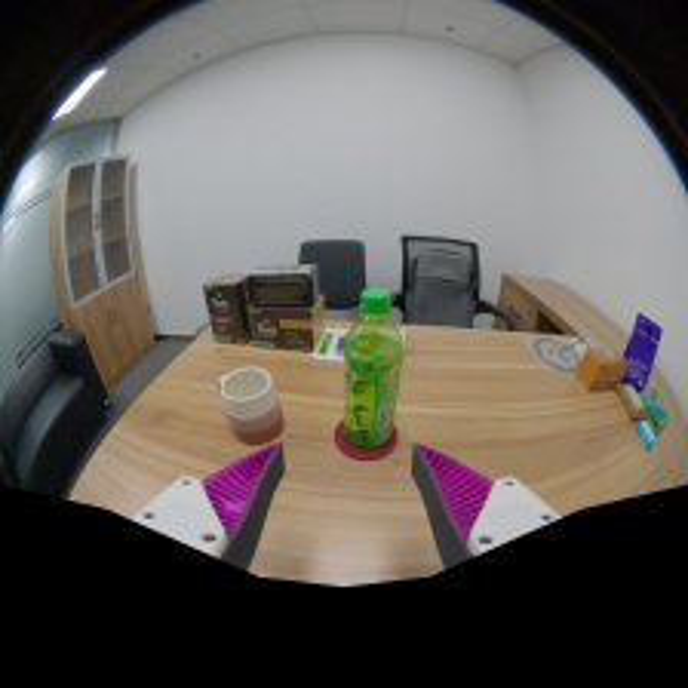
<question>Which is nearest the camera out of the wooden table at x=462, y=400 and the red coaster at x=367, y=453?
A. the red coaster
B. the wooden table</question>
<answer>A. the red coaster</answer>
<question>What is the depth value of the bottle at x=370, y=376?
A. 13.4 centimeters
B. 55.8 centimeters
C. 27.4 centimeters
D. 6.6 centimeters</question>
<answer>C. 27.4 centimeters</answer>
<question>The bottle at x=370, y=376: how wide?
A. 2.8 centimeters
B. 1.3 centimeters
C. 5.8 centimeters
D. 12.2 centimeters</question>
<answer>C. 5.8 centimeters</answer>
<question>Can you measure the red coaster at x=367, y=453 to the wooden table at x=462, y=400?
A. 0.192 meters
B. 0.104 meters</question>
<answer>A. 0.192 meters</answer>
